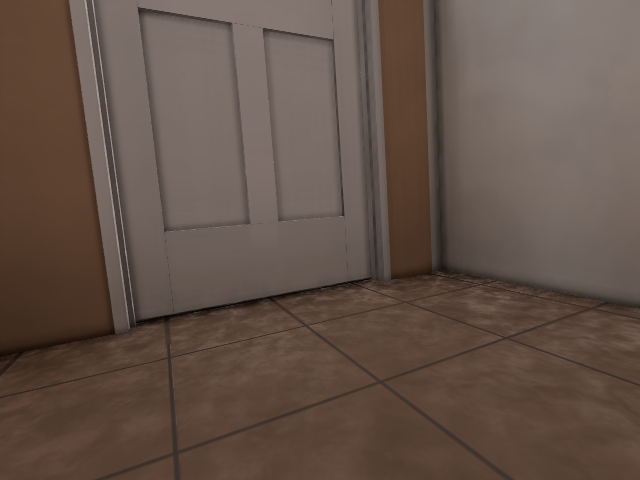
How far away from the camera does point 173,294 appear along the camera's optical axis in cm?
94.1

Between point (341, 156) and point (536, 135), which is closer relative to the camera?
point (536, 135)

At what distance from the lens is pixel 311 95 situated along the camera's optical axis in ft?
3.59

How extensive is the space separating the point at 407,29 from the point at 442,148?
42.3cm

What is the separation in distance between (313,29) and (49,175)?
0.85 metres

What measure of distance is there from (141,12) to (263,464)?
3.485 feet

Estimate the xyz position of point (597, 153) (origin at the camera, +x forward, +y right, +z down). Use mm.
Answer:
(803, 666, -208)

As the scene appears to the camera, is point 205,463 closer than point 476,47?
Yes

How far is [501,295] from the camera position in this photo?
929 mm

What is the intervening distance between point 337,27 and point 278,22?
20.6cm

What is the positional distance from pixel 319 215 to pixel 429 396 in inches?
29.11

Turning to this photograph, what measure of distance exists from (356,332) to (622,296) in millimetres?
639

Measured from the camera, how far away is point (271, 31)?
1023mm

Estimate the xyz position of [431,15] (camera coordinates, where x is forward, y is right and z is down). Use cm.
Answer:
(119.3, 39.8, -80.0)

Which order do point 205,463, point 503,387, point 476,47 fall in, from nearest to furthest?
point 205,463
point 503,387
point 476,47

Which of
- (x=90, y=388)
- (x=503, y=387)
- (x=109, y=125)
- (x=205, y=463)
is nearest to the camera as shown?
(x=205, y=463)

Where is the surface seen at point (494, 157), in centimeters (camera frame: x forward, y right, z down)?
(104.7, 54.6, -25.8)

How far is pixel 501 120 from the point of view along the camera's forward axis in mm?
1013

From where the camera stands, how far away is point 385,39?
1117 mm

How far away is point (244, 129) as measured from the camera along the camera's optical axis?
0.99m

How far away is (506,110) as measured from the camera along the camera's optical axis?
3.266 feet

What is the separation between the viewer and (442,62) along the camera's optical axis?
1.19 m

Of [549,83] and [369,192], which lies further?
[369,192]
